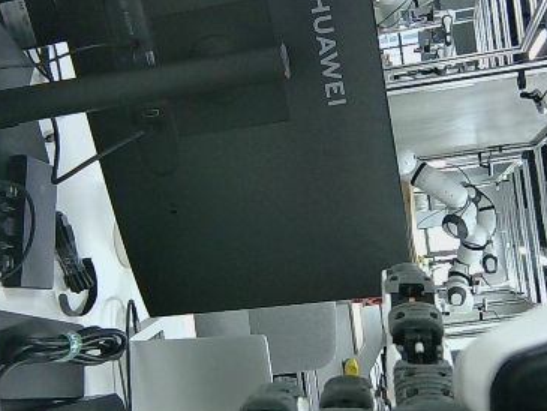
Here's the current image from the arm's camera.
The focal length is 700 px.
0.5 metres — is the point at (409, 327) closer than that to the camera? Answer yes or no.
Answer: yes
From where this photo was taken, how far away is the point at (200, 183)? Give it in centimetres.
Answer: 75.0 centimetres
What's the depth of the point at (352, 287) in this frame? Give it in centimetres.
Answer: 73.1 centimetres
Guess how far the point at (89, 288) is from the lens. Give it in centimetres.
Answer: 86.7 centimetres
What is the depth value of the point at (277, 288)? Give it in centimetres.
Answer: 75.8 centimetres
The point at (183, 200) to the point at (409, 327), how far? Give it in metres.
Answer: 0.569 metres
